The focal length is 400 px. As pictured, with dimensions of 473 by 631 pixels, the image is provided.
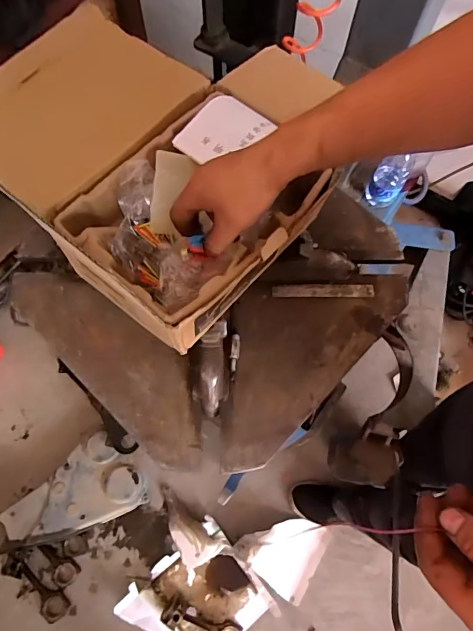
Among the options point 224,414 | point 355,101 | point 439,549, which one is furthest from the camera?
point 224,414

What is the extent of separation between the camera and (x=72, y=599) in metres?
1.05

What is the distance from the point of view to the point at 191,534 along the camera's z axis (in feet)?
3.54

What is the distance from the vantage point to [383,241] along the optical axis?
65.5 cm

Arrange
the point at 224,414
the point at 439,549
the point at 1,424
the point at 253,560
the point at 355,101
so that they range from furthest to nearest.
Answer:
the point at 1,424 → the point at 253,560 → the point at 224,414 → the point at 355,101 → the point at 439,549

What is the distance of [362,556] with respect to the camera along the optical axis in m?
1.09

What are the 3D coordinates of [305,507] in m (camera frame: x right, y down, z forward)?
(0.193, 0.536, 1.105)

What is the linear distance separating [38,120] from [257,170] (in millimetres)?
410

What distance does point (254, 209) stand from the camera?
1.253 ft

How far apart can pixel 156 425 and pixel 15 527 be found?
783 millimetres

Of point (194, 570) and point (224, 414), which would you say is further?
point (194, 570)

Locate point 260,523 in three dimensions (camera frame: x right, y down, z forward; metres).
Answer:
(0.069, 0.585, 1.115)

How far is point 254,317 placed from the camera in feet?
1.95

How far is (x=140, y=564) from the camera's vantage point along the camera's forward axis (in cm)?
108.1

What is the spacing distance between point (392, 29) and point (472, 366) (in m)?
1.00

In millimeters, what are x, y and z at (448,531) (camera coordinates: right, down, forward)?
(144, 146, 269)

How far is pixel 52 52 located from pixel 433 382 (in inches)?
37.89

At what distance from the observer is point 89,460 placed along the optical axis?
3.659 feet

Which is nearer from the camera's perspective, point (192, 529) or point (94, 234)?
point (94, 234)

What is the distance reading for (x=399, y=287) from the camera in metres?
0.62

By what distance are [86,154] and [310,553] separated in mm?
1108

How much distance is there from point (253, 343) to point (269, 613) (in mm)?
894

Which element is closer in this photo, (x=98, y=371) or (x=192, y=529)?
(x=98, y=371)
